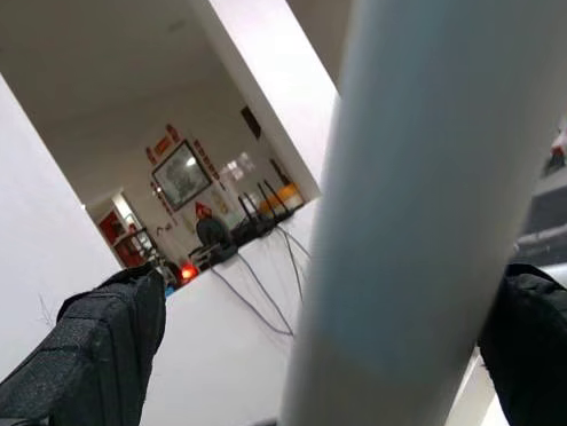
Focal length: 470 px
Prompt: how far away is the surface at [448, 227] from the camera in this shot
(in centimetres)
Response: 7.1 centimetres.

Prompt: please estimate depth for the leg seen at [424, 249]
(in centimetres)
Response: 7.2 centimetres.

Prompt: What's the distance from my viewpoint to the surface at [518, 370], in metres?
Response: 0.080 metres.

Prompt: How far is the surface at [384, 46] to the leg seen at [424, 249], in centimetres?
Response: 3.2 centimetres.

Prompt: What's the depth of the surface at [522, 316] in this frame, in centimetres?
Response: 7.8 centimetres.

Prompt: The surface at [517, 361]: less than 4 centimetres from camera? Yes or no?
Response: No.

